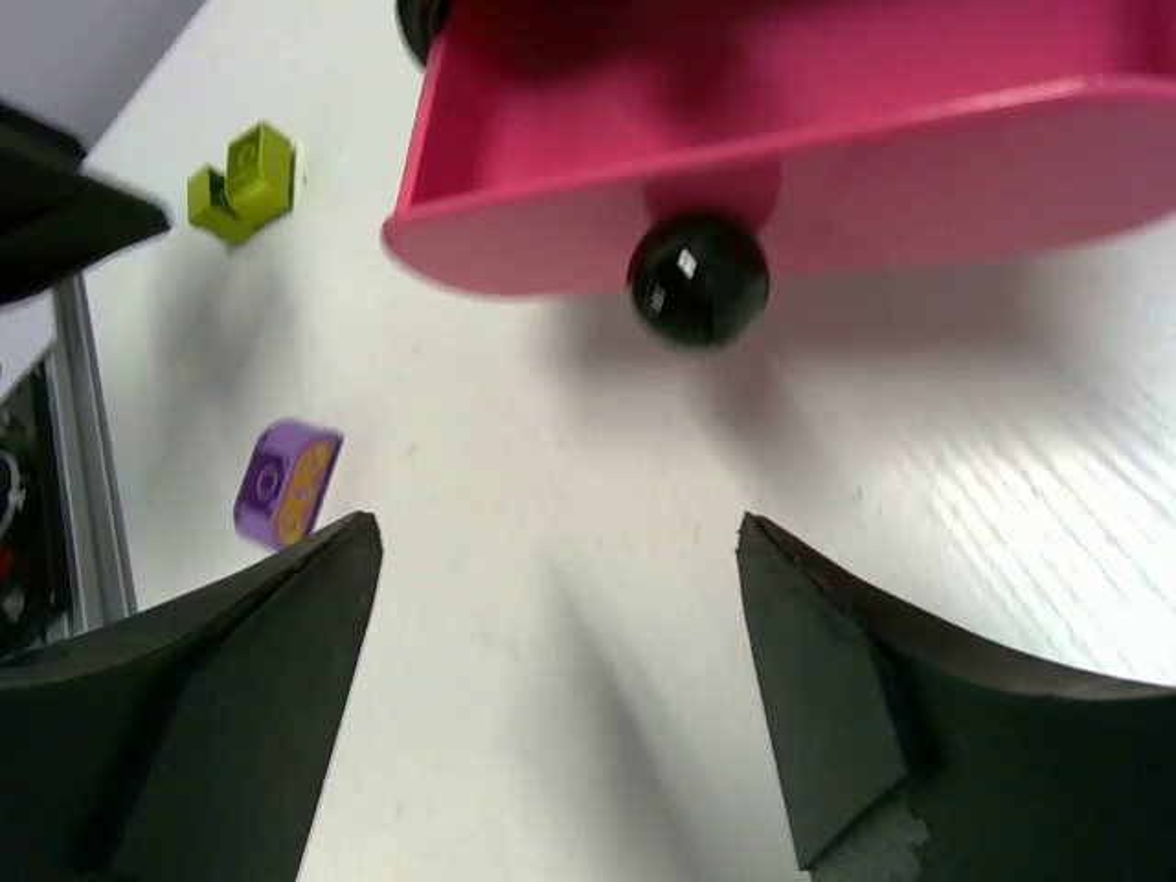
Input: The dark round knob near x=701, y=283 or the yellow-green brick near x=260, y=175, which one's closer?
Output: The dark round knob
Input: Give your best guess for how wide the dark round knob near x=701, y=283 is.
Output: 2.8 centimetres
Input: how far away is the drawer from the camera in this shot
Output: 14.0 centimetres
